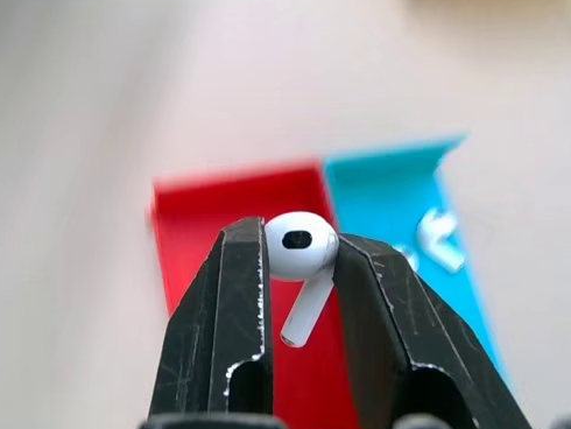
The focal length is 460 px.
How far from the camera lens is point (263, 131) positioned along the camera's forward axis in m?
0.229

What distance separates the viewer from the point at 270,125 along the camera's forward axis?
0.756 ft

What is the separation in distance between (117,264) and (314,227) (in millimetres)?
125

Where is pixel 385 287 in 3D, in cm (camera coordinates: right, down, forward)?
(1.6, 1.1, 7.3)

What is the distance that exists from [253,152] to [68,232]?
0.092 m

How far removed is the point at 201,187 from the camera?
0.604 ft

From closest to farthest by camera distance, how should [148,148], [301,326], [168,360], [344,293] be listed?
[168,360] < [344,293] < [301,326] < [148,148]

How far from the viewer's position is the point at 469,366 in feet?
0.206

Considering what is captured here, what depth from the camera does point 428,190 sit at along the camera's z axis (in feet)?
0.754

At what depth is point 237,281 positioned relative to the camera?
0.070 m

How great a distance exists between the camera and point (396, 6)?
0.270m

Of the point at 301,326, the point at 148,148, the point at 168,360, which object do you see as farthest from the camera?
the point at 148,148

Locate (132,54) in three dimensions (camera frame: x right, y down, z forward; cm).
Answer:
(-7.7, -8.1, 22.8)

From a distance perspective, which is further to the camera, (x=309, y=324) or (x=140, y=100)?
(x=140, y=100)

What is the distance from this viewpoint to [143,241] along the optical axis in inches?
7.88

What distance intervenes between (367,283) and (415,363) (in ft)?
0.057

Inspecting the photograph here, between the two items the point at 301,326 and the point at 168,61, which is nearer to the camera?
the point at 301,326

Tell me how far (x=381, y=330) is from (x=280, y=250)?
0.035 m

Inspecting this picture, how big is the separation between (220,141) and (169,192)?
0.051 m

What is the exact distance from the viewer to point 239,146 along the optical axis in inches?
8.81

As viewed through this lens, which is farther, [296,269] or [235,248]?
[296,269]

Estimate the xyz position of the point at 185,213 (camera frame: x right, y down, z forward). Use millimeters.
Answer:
(-43, 0, 199)

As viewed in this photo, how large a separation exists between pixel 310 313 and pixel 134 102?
0.155 m
